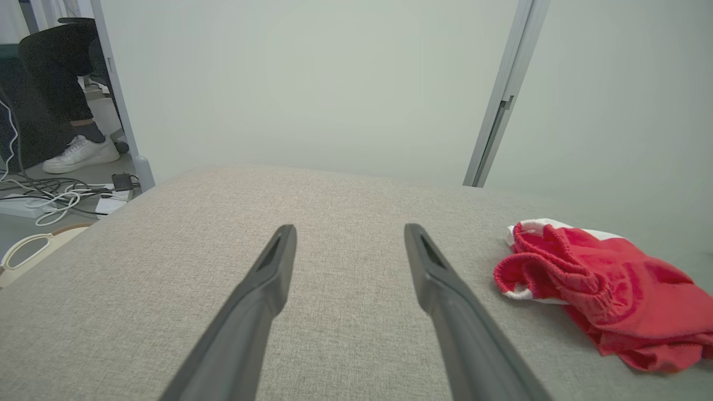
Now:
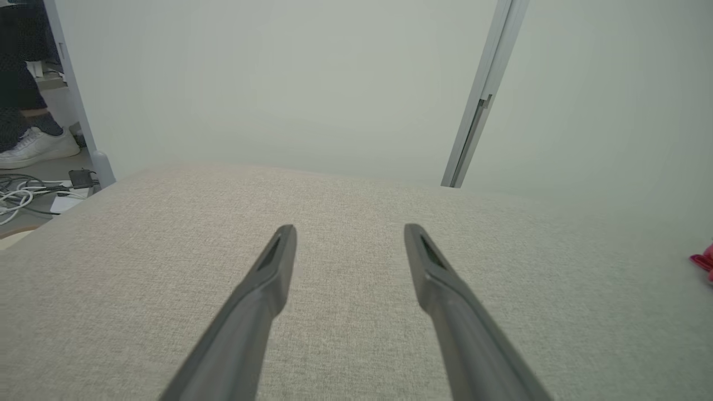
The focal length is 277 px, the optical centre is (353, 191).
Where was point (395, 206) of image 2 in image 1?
[417, 203]
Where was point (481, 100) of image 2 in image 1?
[503, 101]
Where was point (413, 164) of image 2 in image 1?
[434, 165]
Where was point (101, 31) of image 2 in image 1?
[145, 46]
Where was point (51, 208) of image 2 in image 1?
[96, 209]
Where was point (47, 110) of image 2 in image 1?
[92, 120]
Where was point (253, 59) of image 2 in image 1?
[281, 68]
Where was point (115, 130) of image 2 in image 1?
[156, 136]
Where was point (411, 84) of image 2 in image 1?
[432, 87]
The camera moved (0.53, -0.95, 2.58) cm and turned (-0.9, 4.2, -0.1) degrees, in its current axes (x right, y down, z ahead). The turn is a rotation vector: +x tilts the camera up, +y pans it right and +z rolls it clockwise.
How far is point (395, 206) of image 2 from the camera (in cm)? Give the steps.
Same point in image 1: (417, 203)
Lens distortion: small
Corrected for the turn = (417, 203) rotated by (0.9, -4.2, 0.1) degrees = (396, 199)
Shift in y = 199 - 206 = -7 px, too small to triangulate
Depth by eye: about 37.4 cm
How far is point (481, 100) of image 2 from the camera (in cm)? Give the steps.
Same point in image 1: (503, 101)
Lens distortion: small
Corrected for the turn = (503, 101) rotated by (0.9, -4.2, 0.1) degrees = (479, 100)
Shift in x = 479 - 481 = -2 px, too small to triangulate
Depth by eye: about 66.4 cm
